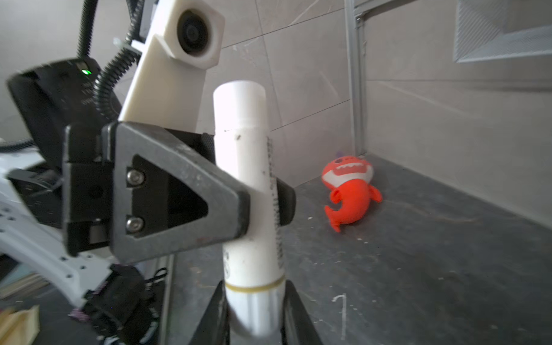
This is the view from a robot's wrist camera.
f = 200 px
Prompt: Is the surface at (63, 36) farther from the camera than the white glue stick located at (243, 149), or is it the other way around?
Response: The surface at (63, 36) sits farther back.

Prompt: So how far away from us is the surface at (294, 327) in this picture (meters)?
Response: 0.066m from the camera.

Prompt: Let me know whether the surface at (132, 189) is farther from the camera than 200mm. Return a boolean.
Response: false

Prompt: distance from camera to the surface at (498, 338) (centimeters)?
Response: 29.5cm or so.

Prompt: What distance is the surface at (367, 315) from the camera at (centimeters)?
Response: Around 34.1cm.

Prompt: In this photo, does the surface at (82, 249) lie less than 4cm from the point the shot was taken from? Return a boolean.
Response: false

